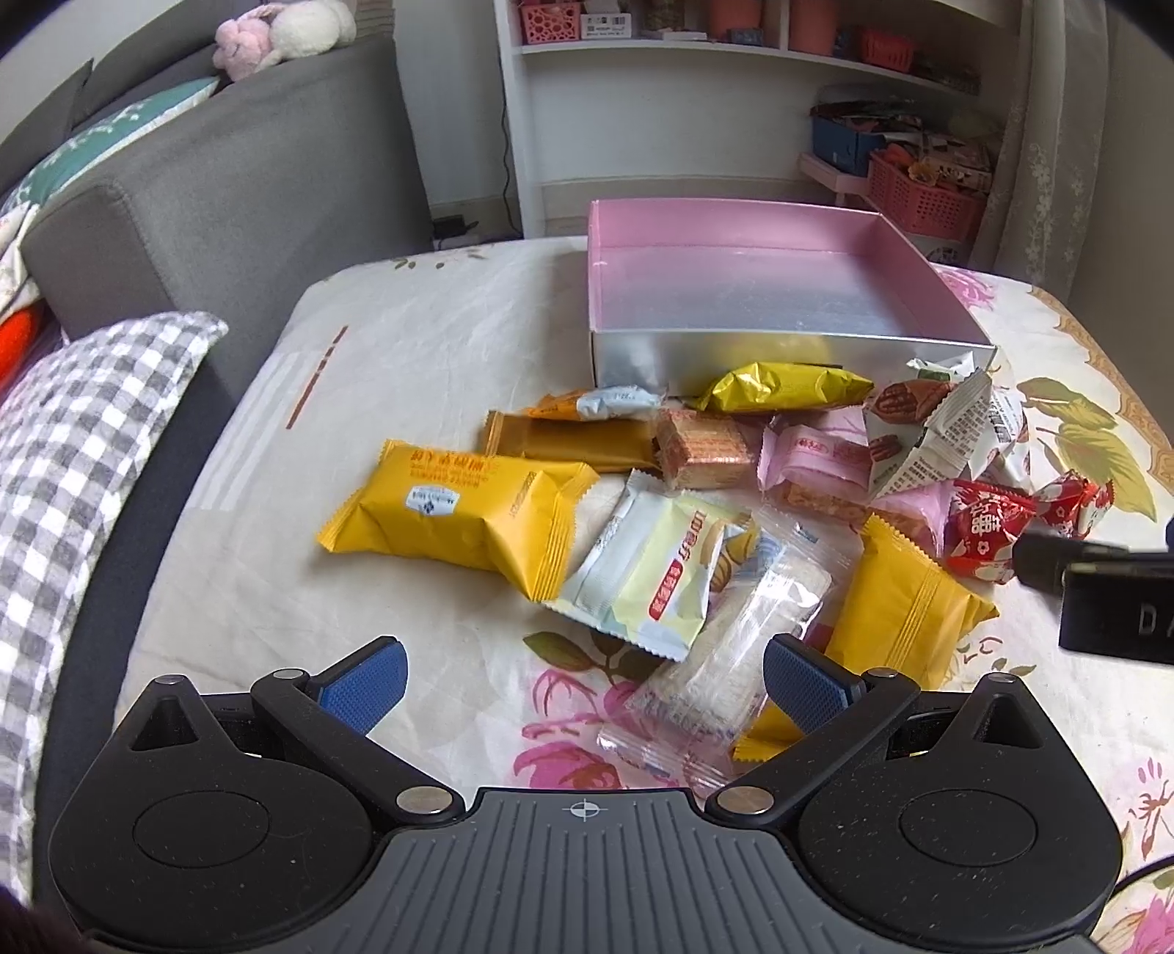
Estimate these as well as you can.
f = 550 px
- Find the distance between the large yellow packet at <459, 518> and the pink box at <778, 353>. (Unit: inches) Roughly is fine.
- 7 in
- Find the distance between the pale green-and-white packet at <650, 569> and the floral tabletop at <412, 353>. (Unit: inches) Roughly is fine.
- 9 in
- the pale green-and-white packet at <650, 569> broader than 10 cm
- No
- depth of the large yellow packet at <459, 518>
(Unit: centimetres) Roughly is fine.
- 21 cm
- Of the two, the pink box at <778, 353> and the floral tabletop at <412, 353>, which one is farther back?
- The floral tabletop
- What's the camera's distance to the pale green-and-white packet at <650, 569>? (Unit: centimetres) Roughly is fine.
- 22 cm
